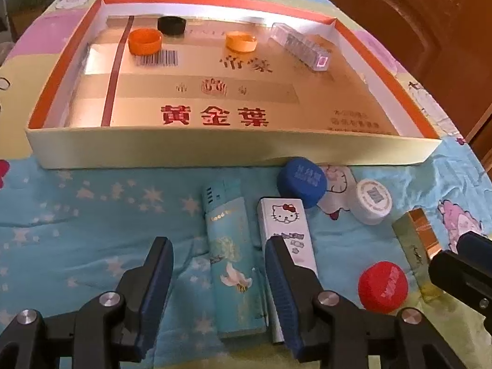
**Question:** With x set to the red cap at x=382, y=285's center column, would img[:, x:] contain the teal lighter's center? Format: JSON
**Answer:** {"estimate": "no"}

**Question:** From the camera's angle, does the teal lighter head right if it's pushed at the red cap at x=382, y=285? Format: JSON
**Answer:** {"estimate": "yes"}

